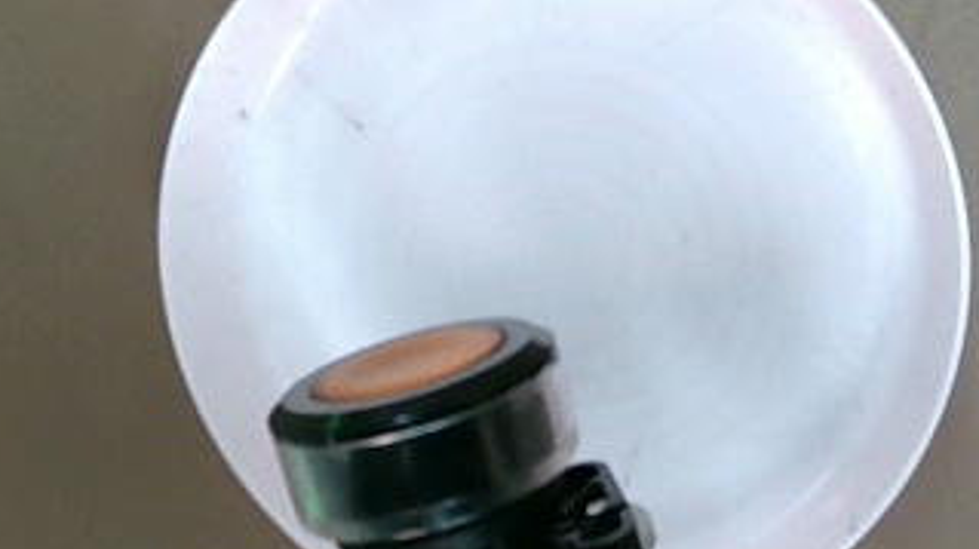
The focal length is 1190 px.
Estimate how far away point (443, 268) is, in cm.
28.6
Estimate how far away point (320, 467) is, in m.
0.136
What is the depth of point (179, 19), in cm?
28.9
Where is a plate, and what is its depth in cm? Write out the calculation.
Location: (566, 93)
Endpoints: (172, 133), (963, 333)
Apparent size = √((963 − 172)² + (333 − 133)²) = 816 px
Physical size ≈ 18.6 cm
Distance = focal length × physical size / apparent size = 1190 × 18.6 / 816 = 27.1 cm
